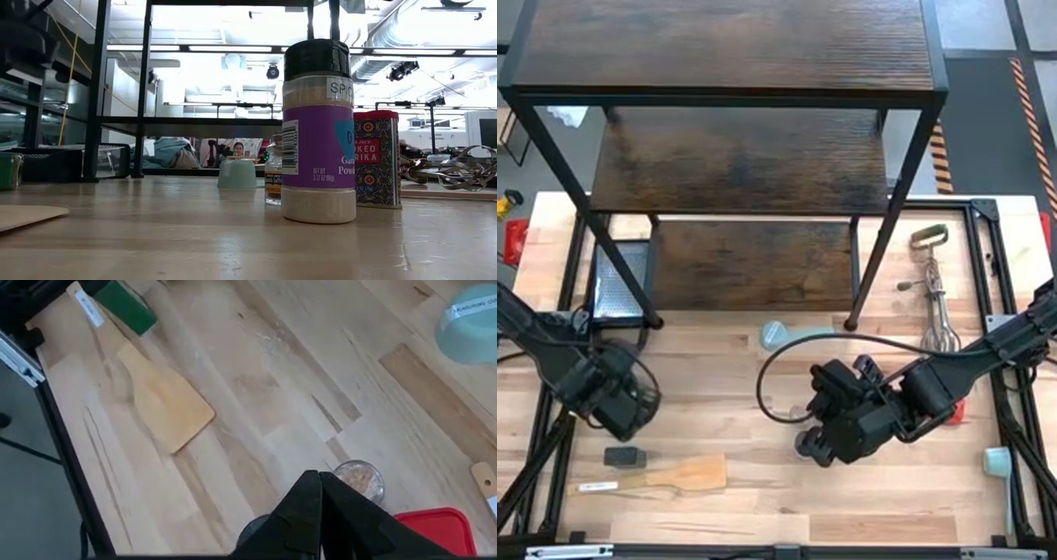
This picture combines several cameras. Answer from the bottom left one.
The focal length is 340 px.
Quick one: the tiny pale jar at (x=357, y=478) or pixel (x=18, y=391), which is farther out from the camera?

Pixel (x=18, y=391).

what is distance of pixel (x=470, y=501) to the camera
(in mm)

247 millimeters.

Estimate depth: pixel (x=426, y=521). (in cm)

18.6 centimeters.

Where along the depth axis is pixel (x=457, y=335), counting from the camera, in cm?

26.3 centimeters.

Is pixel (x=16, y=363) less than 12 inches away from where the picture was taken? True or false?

False.

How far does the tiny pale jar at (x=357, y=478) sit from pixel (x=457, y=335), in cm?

15.2 centimeters.

